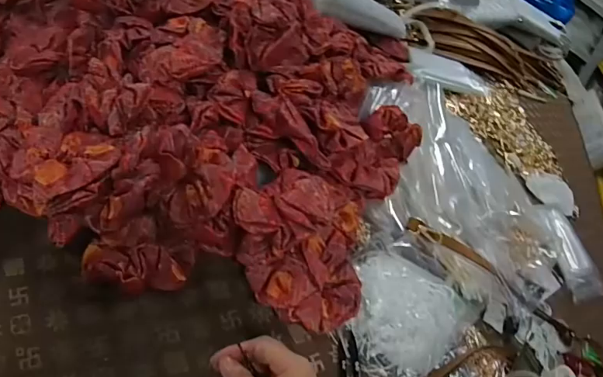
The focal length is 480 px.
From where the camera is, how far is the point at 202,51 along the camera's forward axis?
1.721 ft

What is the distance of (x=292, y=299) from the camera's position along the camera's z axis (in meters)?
0.443

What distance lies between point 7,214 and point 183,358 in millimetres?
244

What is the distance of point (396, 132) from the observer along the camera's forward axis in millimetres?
650

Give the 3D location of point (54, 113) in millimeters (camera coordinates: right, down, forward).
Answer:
(-267, -89, 471)

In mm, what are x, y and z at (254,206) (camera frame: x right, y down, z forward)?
(-45, 17, 452)

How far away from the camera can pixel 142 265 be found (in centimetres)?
42.1

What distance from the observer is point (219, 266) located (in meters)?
0.480

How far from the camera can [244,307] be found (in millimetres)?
464

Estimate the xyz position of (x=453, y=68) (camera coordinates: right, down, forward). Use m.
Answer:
(0.334, -0.257, 0.967)

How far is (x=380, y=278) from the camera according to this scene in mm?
505

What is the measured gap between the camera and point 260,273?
46.1 cm

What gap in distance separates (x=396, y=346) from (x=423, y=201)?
0.224 meters

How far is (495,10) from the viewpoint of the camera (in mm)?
1223
